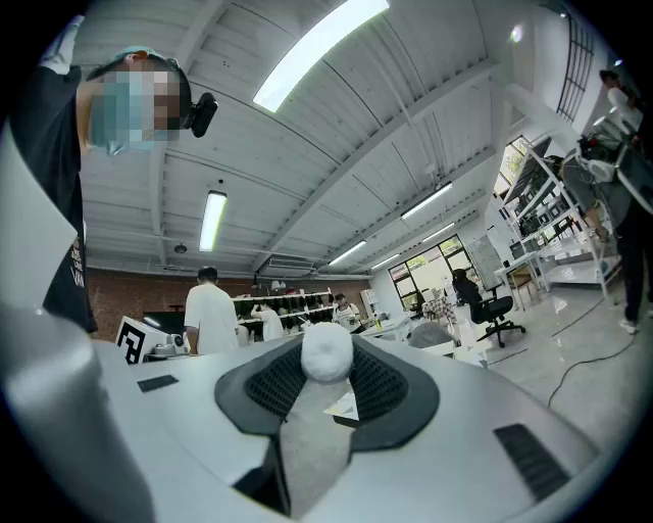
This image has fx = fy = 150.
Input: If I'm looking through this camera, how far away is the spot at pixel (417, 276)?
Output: 17.5 feet
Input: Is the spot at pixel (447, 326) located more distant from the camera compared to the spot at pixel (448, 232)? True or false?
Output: False
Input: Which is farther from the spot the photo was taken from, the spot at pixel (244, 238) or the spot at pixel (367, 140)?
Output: The spot at pixel (244, 238)
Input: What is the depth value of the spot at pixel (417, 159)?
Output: 7.1 feet
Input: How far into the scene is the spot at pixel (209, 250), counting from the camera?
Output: 7.1 feet
